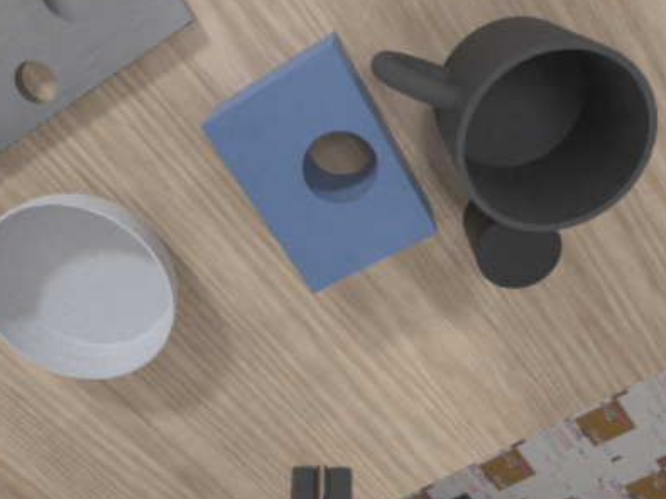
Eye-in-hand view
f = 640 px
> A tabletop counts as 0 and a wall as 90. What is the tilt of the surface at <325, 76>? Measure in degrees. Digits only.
0
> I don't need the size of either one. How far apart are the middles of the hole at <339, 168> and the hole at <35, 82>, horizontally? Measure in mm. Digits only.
155
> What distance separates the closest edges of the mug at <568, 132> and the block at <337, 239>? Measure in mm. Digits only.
9
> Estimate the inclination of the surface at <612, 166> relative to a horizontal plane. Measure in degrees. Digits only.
90
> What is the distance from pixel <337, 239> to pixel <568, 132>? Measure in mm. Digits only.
127
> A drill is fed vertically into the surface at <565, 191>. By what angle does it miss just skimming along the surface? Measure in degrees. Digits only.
0
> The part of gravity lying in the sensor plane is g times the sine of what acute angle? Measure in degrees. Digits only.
25
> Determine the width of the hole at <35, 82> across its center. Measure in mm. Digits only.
21
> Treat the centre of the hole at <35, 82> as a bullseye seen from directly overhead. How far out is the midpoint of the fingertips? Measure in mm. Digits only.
156
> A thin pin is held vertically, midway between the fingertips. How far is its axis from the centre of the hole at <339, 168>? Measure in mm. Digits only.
8
